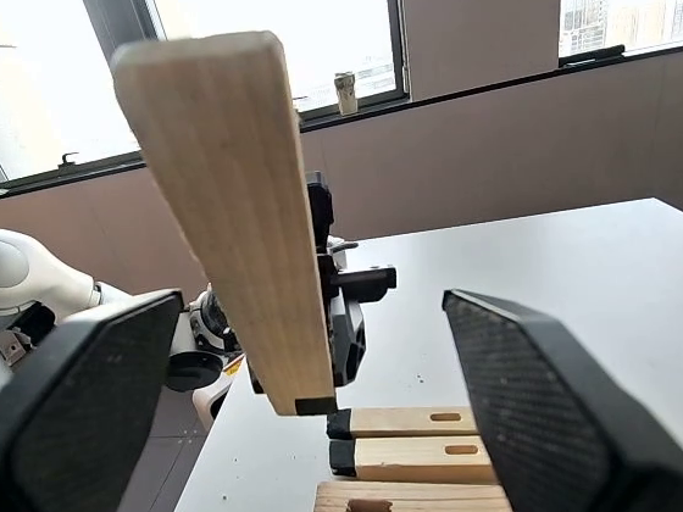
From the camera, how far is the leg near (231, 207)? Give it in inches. 3.4 in
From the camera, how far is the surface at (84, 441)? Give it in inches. 2.4 in
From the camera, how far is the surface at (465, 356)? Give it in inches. 3.7 in
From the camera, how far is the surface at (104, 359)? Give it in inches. 2.6 in
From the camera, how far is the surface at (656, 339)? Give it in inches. 17.9 in
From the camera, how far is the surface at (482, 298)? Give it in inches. 3.6 in
